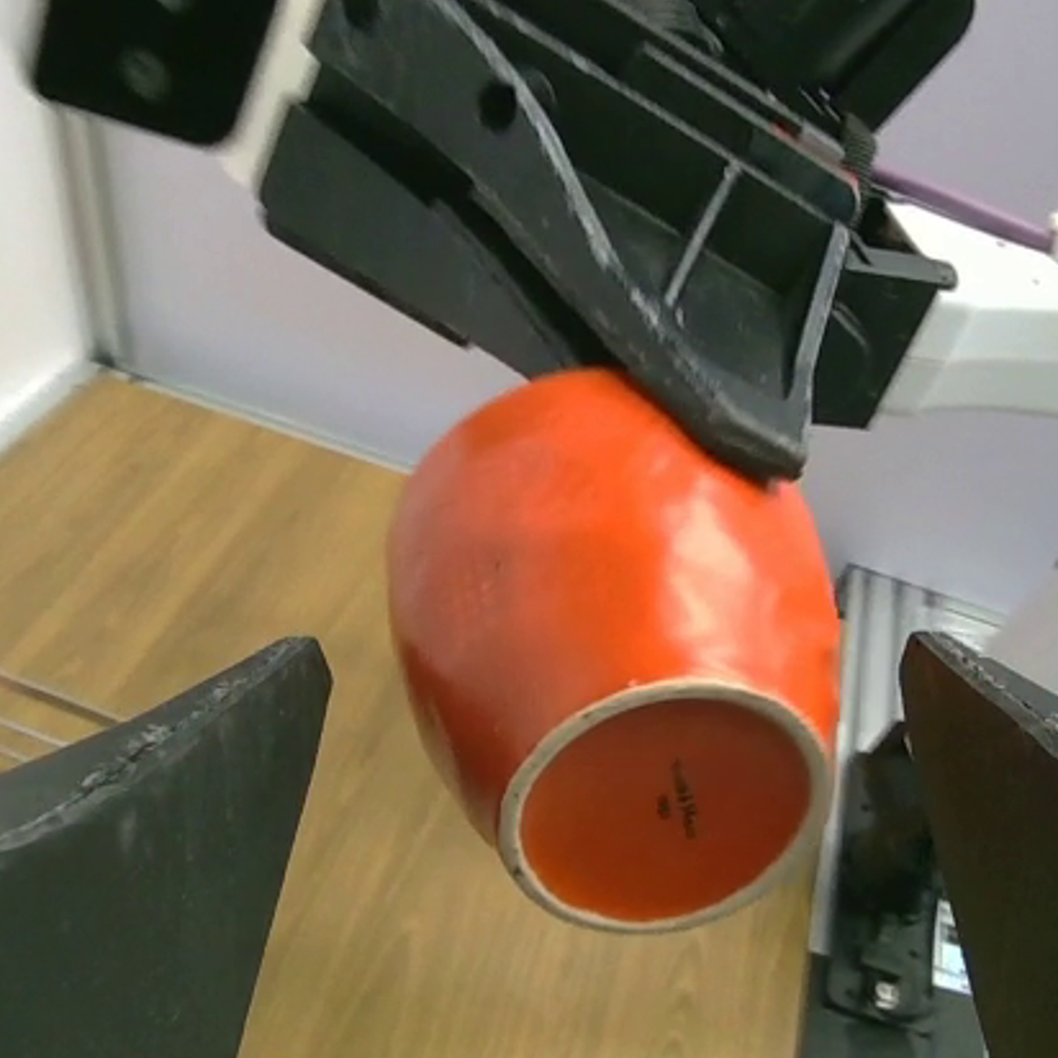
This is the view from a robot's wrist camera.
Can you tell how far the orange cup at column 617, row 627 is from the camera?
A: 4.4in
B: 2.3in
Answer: A
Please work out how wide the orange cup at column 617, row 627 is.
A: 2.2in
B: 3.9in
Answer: A
